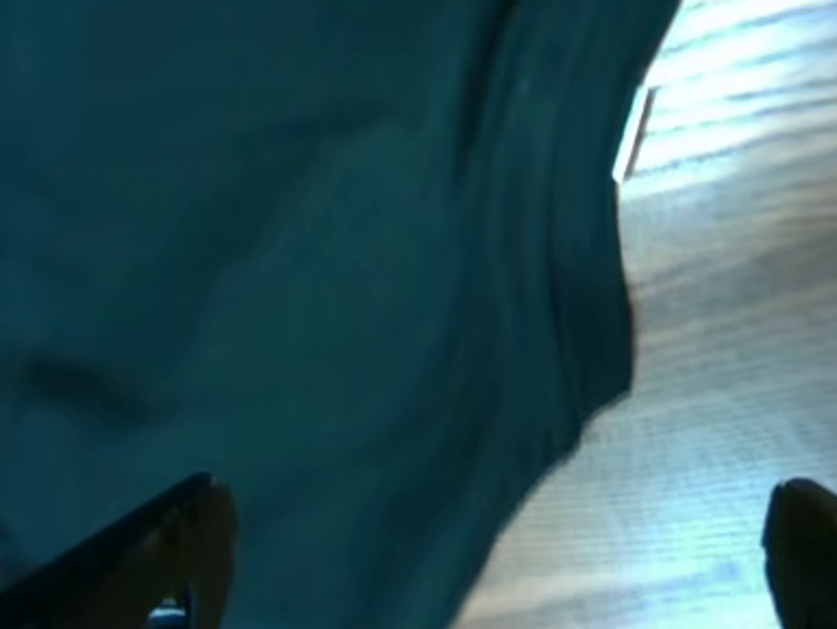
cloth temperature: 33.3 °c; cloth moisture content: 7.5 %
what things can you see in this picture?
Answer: dark teal cloth, wooden surface, gripper fingertips
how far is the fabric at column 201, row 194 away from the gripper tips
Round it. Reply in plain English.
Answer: About 19 cm from the fabric at column 201, row 194.
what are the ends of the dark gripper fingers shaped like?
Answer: rounded
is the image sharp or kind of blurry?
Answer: pretty blurry
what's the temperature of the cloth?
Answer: the cloth is at 33.3 °c.
